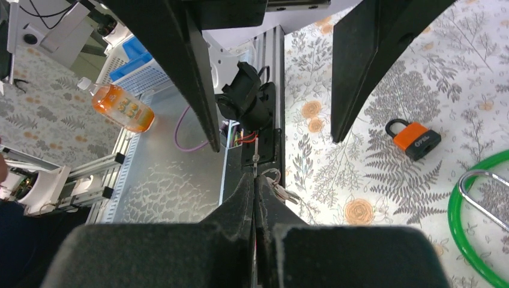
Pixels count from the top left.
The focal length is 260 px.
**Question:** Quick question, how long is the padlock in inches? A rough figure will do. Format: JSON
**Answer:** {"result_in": 3}

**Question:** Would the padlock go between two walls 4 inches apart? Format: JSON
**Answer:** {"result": true}

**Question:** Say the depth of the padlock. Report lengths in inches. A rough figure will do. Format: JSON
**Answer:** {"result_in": 14}

